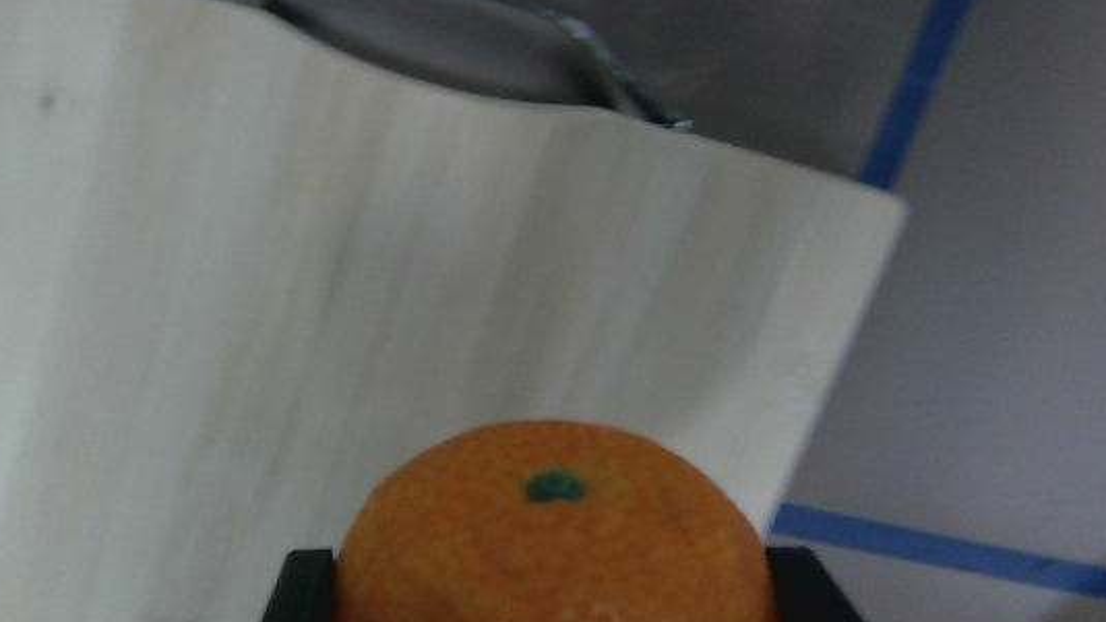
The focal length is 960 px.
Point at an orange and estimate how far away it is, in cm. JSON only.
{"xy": [548, 579], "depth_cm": 13.0}
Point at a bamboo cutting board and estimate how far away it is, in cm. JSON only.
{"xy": [162, 267], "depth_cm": 22.0}
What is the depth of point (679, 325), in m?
0.238
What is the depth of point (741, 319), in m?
0.239
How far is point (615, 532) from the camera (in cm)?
13.7
